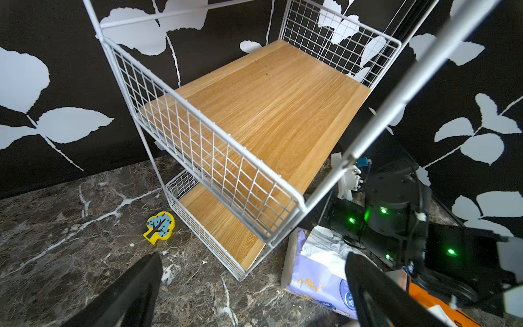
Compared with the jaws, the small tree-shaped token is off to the left.
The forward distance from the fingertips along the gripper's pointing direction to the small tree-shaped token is 19.9 cm.
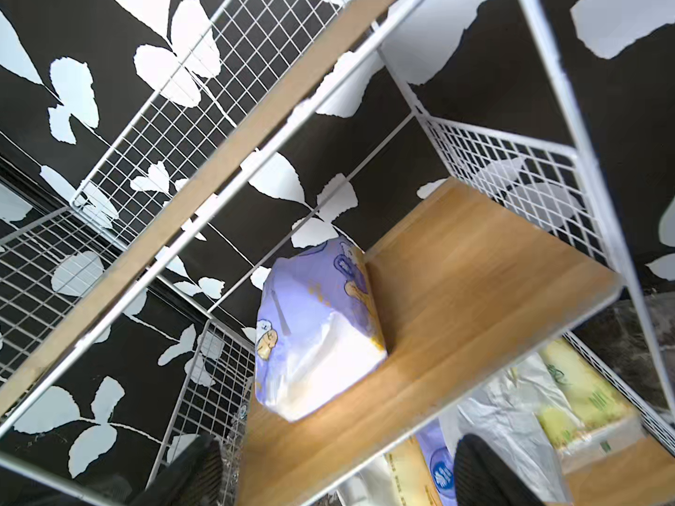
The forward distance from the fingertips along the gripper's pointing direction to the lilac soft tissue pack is 10.2 cm.
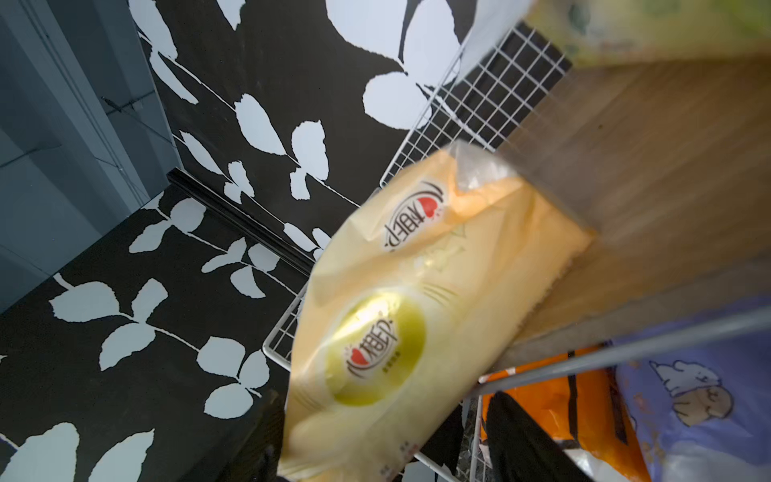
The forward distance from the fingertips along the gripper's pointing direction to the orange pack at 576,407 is 3.8 cm.
